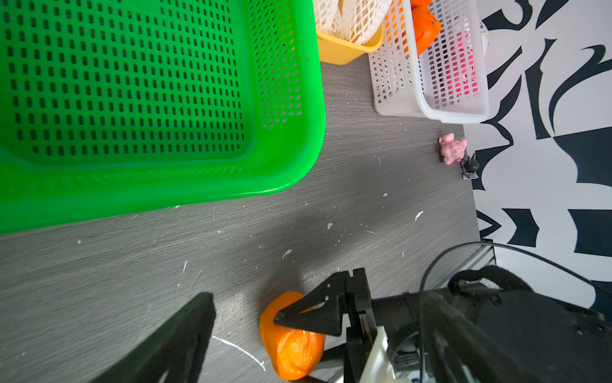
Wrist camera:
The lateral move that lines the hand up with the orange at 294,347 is 1.6 cm left.
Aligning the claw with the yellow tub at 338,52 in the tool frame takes 3.8 cm right and 10.7 cm up.
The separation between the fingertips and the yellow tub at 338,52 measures 29.9 cm.
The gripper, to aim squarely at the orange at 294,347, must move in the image down.
